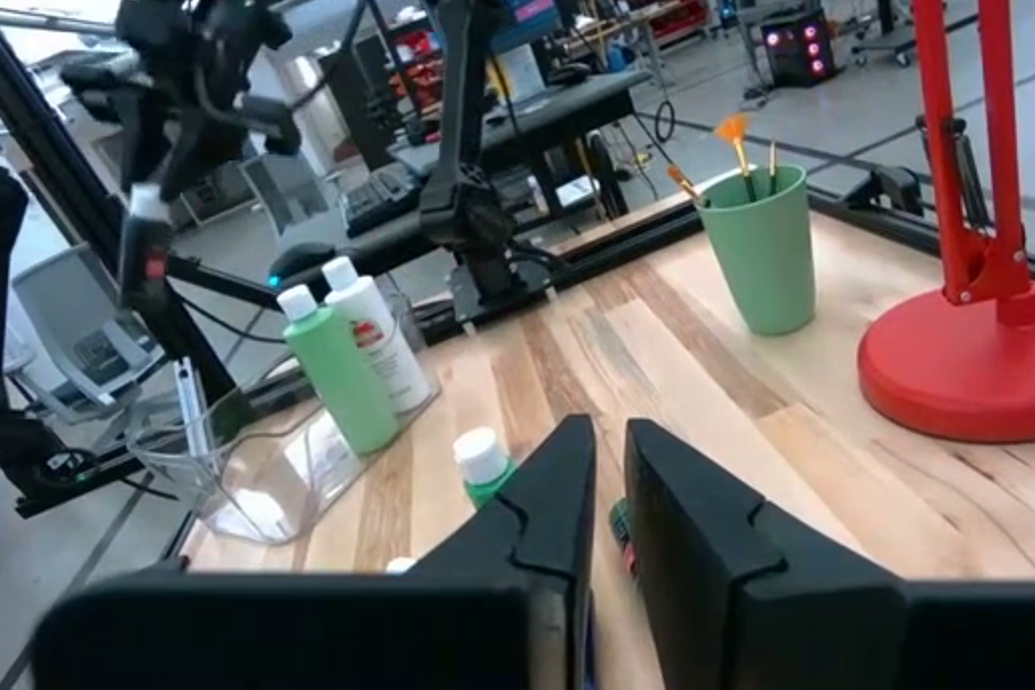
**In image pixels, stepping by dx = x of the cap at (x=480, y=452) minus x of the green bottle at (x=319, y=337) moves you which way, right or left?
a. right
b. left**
a

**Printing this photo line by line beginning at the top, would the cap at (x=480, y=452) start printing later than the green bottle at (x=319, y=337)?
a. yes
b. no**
a

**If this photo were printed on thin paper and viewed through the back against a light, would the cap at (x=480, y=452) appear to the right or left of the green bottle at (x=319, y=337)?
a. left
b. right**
a

